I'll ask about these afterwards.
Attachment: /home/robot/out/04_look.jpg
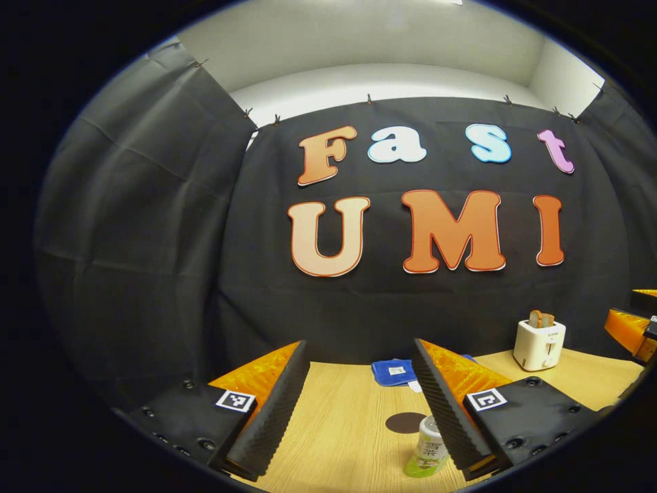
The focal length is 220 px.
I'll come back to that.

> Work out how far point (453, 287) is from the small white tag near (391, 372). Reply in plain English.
Point (453, 287) and the small white tag near (391, 372) are 37.5 cm apart.
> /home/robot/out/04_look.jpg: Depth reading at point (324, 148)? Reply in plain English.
The camera sees point (324, 148) at a depth of 95.2 cm.
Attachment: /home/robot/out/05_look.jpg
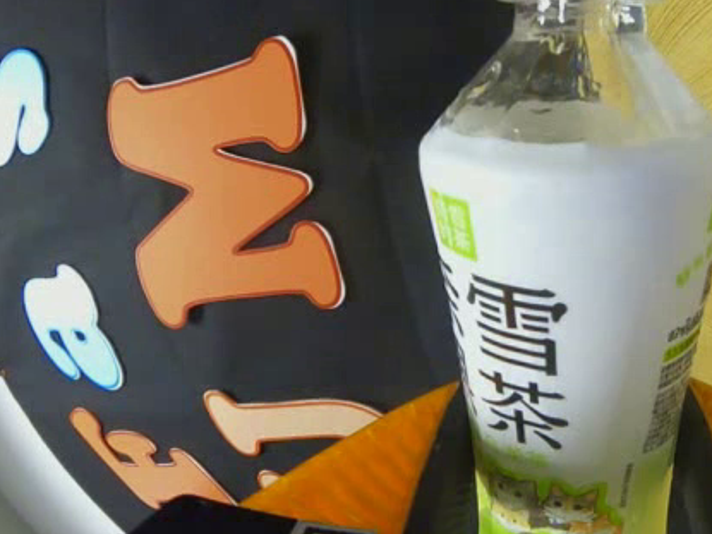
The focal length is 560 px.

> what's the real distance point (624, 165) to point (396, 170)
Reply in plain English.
The distance from point (624, 165) to point (396, 170) is 57.7 cm.
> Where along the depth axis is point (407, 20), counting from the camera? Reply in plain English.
Point (407, 20) is at a depth of 58.9 cm.
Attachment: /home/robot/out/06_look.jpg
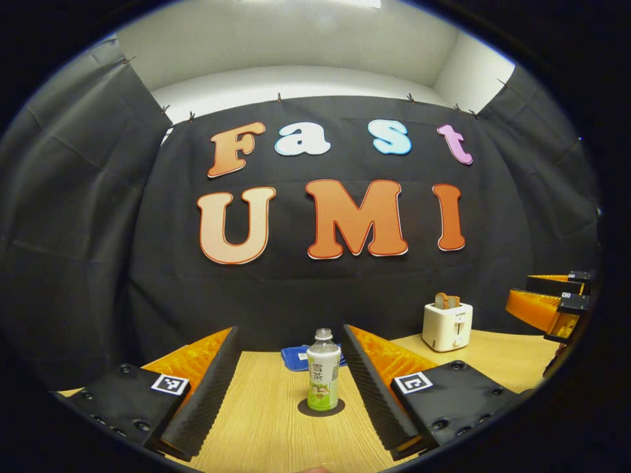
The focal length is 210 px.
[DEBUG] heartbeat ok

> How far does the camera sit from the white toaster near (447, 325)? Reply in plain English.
The depth of the white toaster near (447, 325) is 49.0 cm.
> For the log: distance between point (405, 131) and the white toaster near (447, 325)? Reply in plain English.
In the real scene, point (405, 131) and the white toaster near (447, 325) are separated by 98.0 cm, point to point.
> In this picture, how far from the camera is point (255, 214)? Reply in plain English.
Point (255, 214) is at a depth of 71.8 cm.
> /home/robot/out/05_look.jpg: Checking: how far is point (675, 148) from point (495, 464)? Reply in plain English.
The real-world distance between point (675, 148) and point (495, 464) is approximately 8.9 cm.
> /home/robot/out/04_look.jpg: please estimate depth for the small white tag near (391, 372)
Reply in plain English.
The small white tag near (391, 372) appears at a camera distance of 58.0 cm.
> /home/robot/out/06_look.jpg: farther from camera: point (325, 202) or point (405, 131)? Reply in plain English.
Of point (325, 202) and point (405, 131), the camera is farther from point (405, 131).
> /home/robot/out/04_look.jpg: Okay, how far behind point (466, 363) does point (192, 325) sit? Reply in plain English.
The depth of point (192, 325) exceeds that of point (466, 363) by 51.3 cm.
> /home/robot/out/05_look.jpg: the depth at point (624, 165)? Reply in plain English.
From where the picture was taken, point (624, 165) is about 6.8 cm away.
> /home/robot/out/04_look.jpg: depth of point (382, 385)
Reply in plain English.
Point (382, 385) sits 50.4 cm from the camera.
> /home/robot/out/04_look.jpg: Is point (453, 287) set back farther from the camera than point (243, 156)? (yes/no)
no
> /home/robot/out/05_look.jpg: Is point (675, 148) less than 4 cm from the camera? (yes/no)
no
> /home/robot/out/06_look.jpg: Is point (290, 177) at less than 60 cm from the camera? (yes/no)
no
